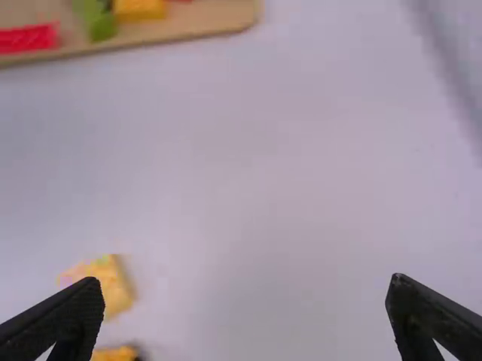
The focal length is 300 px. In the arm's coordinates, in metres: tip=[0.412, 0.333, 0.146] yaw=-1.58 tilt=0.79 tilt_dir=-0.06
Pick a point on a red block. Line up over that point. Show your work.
Red block: at (32, 37)
Spot straight below the gripper: (234, 288)
Error right in the image: about -0.223 m
Error up in the image: about 0.262 m
Image right, in the arm's axes = (cos(yaw), sin(yaw)) = (cos(-1.58), sin(-1.58)) = (-0.009, -1.000)
Image up, in the arm's axes = (-sin(yaw), cos(yaw)) = (1.000, -0.009)
Move = error right * image right + error up * image up = -0.223 * (-0.009, -1.000) + 0.262 * (1.000, -0.009) = (0.264, 0.221) m
Goal = tip + move = (0.412, 0.333) + (0.264, 0.221) = (0.676, 0.554) m
Distance to move = sqrt(0.264^2 + 0.221^2) = 0.344 m
Already lined up (within 0.02 m)? 0.344 >= 0.02, so no
